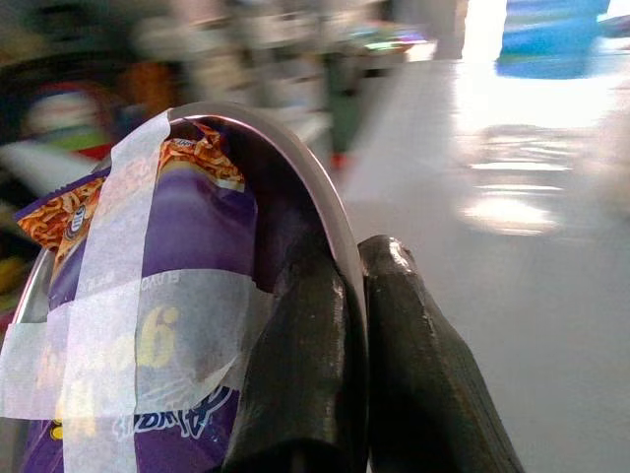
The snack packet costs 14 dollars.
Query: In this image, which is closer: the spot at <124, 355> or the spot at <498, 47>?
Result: The spot at <124, 355>
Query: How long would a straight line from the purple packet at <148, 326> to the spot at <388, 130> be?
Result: 384mm
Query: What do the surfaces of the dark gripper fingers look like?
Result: They are dark and slightly shiny, with scuffed, lighter marks near the tips.
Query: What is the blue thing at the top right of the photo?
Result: A blurry blue object, unclear what
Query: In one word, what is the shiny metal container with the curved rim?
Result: Bowl
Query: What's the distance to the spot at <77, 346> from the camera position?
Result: 112mm
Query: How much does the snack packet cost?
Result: The snack packet costs 14 dollars.
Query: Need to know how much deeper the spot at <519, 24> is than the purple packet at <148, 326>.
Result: 95mm
